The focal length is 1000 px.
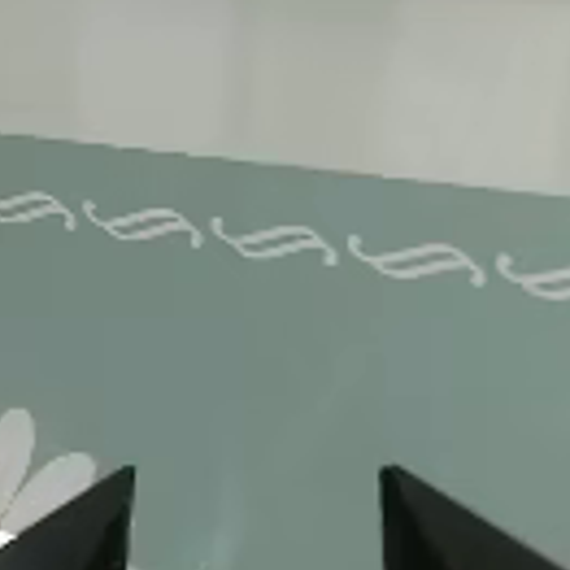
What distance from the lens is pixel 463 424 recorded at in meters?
0.25

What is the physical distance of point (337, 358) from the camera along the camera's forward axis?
258 millimetres

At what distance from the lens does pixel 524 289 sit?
240mm

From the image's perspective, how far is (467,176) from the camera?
9.39 inches

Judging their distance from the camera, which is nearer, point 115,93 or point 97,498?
point 97,498

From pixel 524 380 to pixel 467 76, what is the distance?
0.244ft

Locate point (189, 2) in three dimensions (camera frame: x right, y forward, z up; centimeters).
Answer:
(-2.4, 24.8, 7.0)

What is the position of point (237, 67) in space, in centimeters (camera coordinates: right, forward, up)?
(-1.2, 24.9, 5.4)

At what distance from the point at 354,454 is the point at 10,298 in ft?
0.35

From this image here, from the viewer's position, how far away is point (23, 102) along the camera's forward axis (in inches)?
10.55

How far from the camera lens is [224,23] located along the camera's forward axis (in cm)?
24.7

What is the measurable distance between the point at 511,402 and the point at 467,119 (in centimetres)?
7.0

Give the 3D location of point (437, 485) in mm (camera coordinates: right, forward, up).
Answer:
(39, 258, -52)

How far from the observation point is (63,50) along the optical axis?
261mm

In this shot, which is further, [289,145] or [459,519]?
[289,145]

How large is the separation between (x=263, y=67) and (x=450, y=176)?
5.3cm

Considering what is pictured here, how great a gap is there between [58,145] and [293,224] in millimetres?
68

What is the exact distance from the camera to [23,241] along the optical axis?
0.28m

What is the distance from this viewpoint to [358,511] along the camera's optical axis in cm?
26.6

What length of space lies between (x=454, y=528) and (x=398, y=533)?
0.065ft
